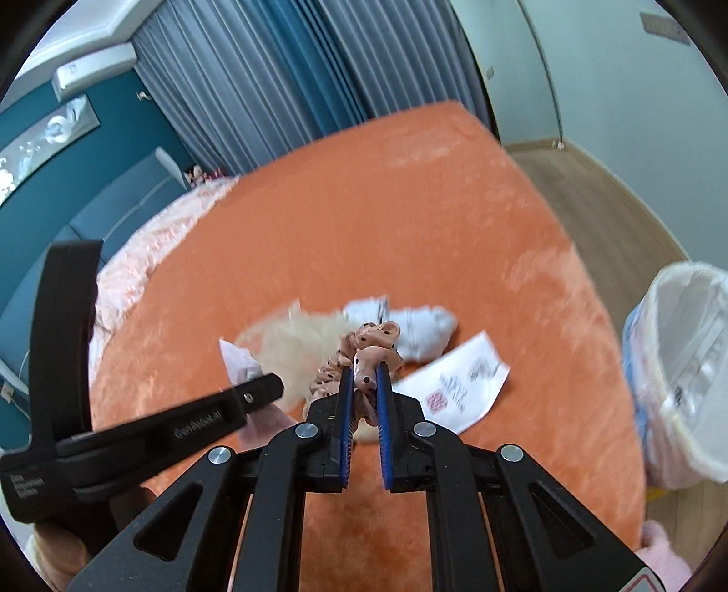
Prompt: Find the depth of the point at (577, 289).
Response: 25.5 centimetres

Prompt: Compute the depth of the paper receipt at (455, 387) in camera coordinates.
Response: 21.9 centimetres

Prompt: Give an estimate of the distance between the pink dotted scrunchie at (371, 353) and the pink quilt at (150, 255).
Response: 147.1 centimetres

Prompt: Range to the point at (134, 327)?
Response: 75.6 centimetres

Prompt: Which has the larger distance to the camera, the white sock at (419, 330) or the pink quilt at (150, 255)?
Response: the pink quilt

